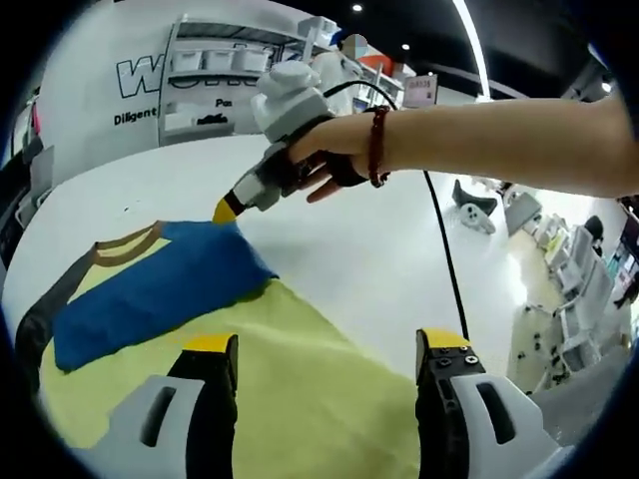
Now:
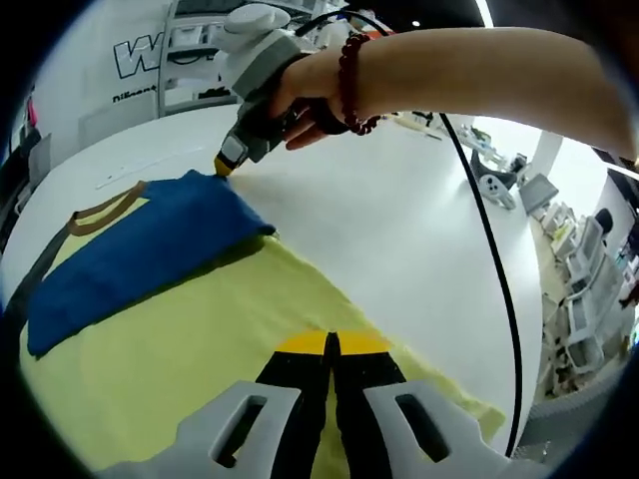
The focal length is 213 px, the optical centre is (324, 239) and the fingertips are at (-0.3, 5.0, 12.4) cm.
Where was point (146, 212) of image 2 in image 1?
[169, 252]
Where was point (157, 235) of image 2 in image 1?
[183, 274]
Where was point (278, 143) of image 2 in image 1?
[293, 191]
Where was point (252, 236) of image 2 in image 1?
[263, 280]
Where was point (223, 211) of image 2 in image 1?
[237, 256]
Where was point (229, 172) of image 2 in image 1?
[234, 215]
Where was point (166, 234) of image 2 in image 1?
[191, 274]
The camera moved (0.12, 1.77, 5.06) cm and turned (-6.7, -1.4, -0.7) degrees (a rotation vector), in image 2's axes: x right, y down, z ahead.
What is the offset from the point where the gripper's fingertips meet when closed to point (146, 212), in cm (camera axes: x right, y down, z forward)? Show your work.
Match in image 1: (169, 252)
Lens distortion: too large to triangulate
Depth ≈ 16.2 cm
Right of the camera ≈ -18.6 cm
Down from the camera ≈ -2.9 cm
From the fingertips = (right, down, depth) - fingertips = (-18.6, -2.9, 16.2) - (-0.3, 5.0, 12.4) = (-18.3, -7.9, 3.8) cm
Would closing now pinch that exact spot? no
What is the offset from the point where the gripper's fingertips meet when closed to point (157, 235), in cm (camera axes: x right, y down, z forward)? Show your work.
Match in image 1: (183, 274)
Lens distortion: too large to triangulate
Depth ≈ 14.4 cm
Right of the camera ≈ -14.7 cm
Down from the camera ≈ -0.4 cm
From the fingertips = (right, down, depth) - fingertips = (-14.7, -0.4, 14.4) - (-0.3, 5.0, 12.4) = (-14.4, -5.4, 2.0) cm
Would closing now pinch that exact spot? no
